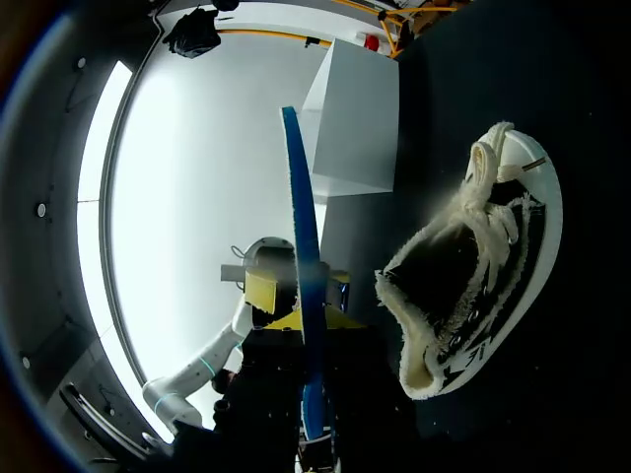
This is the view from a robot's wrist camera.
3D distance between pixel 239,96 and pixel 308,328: 1.77 metres
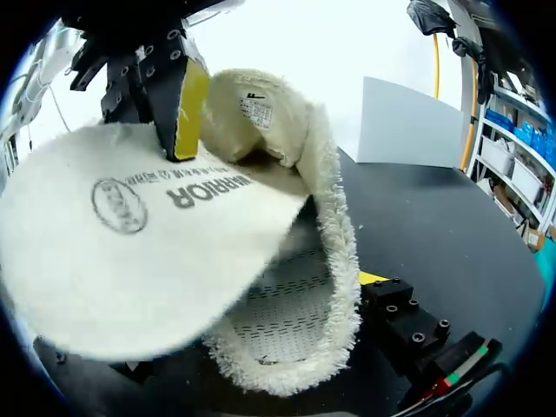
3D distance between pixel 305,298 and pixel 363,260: 0.05 metres
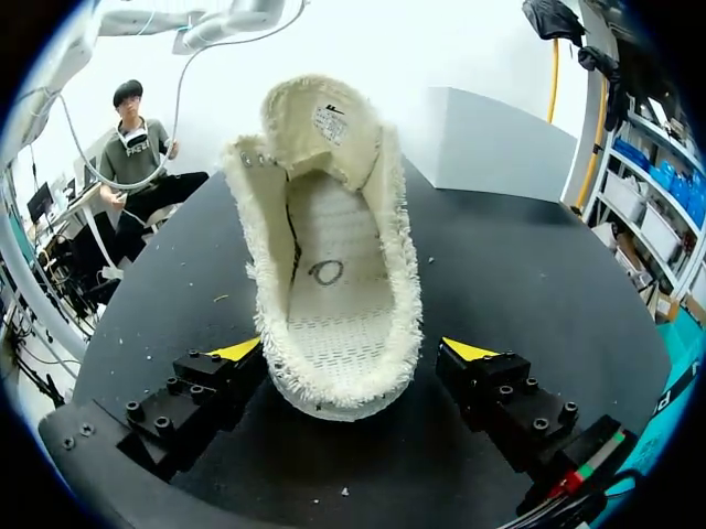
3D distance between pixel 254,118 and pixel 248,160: 1.56 metres
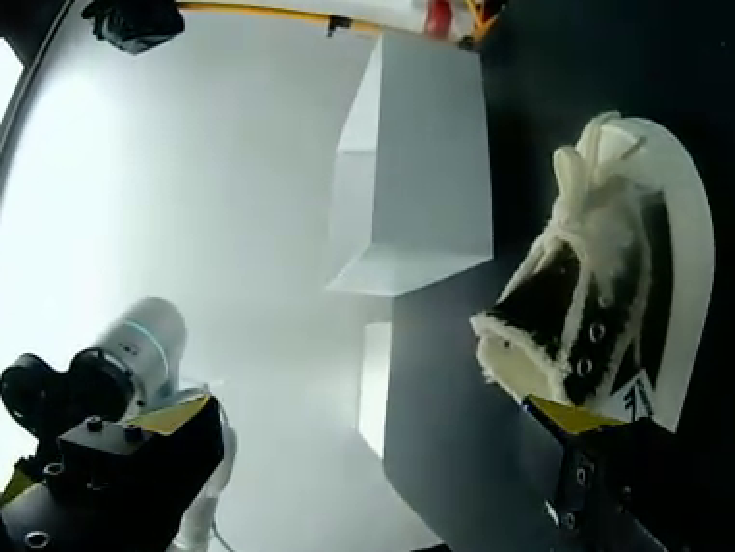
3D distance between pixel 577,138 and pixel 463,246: 0.17 metres
